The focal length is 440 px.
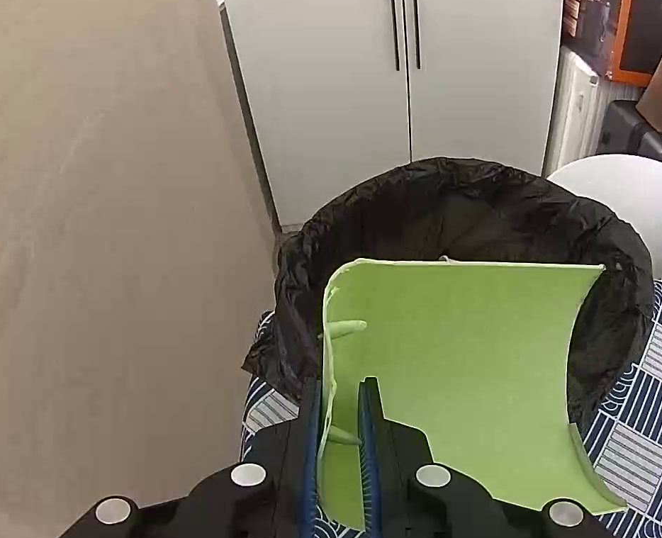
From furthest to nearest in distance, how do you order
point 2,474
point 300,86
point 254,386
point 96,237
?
point 300,86 → point 96,237 → point 254,386 → point 2,474

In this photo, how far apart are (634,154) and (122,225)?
1.183 metres

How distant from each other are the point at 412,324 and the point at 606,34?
121.2cm

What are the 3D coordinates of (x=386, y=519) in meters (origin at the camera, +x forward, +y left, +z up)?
(0.068, -0.010, -0.044)

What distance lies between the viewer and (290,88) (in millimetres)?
1248

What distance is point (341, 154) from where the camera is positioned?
1.426 meters

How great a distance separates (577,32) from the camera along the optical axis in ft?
3.337

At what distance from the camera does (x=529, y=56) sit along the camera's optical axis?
1136 mm

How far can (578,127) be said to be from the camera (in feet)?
3.803

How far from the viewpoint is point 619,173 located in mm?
524

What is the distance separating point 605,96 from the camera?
1005 millimetres

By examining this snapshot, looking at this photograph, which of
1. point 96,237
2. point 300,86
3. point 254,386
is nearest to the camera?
point 254,386

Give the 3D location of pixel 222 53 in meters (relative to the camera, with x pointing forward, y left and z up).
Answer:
(1.057, 0.293, 0.584)

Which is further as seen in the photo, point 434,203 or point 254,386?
point 254,386

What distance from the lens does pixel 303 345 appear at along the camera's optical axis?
239 millimetres

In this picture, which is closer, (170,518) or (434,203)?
(170,518)

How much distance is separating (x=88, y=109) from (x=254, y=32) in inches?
31.26

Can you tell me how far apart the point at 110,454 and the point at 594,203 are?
57.3 cm

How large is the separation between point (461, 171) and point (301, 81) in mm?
1029

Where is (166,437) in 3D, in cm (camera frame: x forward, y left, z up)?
(61.2, 25.7, -26.1)

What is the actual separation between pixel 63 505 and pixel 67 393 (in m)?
0.125

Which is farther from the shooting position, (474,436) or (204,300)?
(204,300)

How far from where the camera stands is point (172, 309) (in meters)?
0.698
